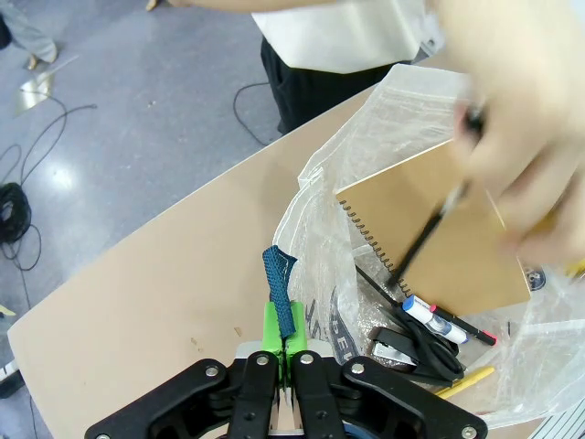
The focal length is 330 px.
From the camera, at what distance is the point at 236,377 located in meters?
0.099

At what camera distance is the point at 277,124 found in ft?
4.970

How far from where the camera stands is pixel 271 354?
0.354 feet

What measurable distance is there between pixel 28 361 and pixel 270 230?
0.450 meters

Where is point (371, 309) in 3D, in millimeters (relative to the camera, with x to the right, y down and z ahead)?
(92, 89, 339)

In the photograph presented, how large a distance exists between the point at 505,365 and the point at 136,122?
71.02 inches

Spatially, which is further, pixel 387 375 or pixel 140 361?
pixel 140 361

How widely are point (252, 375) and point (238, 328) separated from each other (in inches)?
11.95

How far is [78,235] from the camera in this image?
143.8 centimetres

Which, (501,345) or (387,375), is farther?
(501,345)

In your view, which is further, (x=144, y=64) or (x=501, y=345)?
(x=144, y=64)

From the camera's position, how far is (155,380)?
0.374 m

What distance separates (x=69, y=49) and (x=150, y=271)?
2.457 meters

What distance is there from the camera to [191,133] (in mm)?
1534

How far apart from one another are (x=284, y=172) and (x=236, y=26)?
1765 millimetres

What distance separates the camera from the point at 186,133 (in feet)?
5.048

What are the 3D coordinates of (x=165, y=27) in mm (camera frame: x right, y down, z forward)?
(-780, -1294, 1795)

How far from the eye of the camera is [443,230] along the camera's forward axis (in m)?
0.265

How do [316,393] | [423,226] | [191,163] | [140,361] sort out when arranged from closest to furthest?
[316,393] < [423,226] < [140,361] < [191,163]

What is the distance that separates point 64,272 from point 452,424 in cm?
176.6

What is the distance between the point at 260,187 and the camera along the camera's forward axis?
1.401ft

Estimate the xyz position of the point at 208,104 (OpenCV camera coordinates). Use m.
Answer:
(-0.390, -0.618, 1.577)

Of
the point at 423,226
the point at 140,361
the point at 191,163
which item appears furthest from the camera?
the point at 191,163
